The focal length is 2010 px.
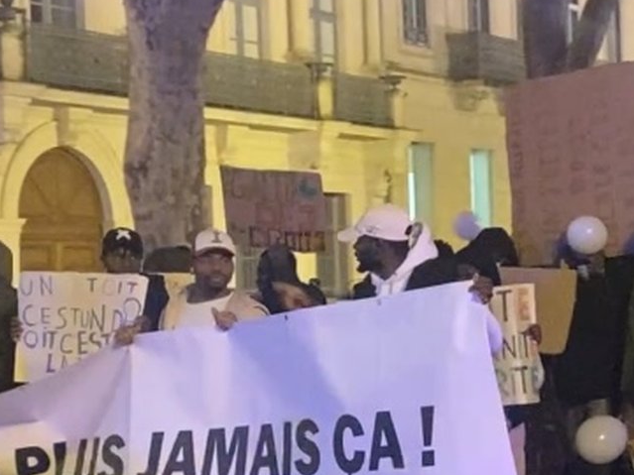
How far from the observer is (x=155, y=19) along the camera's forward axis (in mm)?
12862

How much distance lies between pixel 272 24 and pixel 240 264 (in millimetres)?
3656

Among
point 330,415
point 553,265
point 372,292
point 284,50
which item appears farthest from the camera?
point 284,50

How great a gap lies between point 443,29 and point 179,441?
965 inches

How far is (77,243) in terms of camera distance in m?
24.8

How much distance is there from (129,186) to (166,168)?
0.29 m

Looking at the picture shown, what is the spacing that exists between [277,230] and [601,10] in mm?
6671

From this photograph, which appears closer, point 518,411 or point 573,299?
point 518,411

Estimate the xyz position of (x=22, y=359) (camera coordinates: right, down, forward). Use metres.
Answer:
(-1.48, 0.62, 10.19)

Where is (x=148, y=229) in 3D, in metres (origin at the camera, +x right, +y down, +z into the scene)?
(-1.08, -0.05, 12.93)

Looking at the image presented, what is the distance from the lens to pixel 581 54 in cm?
1736

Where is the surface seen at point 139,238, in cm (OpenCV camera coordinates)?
(-96, 1, 1093)

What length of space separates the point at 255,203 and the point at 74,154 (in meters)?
12.7

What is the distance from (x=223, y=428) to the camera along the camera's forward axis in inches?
282

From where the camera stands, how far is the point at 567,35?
17010 millimetres

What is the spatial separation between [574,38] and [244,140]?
965 centimetres

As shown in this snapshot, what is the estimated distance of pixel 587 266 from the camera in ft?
32.9

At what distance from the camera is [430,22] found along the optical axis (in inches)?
1220

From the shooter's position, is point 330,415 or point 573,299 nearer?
point 330,415

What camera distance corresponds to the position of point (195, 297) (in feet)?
26.5

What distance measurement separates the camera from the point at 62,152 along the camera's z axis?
24334mm

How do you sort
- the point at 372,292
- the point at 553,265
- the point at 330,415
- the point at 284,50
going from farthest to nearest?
the point at 284,50, the point at 553,265, the point at 372,292, the point at 330,415

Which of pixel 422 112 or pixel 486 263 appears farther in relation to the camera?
pixel 422 112
